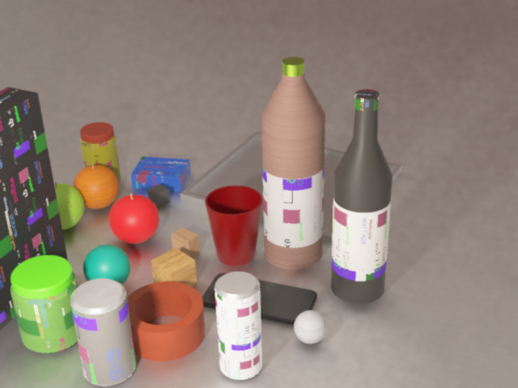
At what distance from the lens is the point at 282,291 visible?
3.757ft

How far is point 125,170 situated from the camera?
57.89 inches

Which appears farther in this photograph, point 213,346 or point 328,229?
point 328,229

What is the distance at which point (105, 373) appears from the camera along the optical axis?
3.248ft

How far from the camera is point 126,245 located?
126.6 centimetres

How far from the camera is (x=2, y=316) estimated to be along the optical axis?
1098 millimetres

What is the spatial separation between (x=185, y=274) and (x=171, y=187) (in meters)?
0.283

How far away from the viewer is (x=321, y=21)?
2124 millimetres

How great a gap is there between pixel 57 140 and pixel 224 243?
1.790 feet

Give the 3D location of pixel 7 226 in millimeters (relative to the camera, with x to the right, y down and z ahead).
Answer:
(-330, 43, 1069)

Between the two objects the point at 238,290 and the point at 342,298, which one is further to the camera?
the point at 342,298

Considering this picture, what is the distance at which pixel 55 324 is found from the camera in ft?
3.385

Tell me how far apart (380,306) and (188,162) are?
1.570ft

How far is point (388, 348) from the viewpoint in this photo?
1051 mm

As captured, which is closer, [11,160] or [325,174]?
[11,160]

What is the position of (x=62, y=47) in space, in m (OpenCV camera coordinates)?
(-0.484, -0.362, 2.007)

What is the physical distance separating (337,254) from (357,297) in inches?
2.77
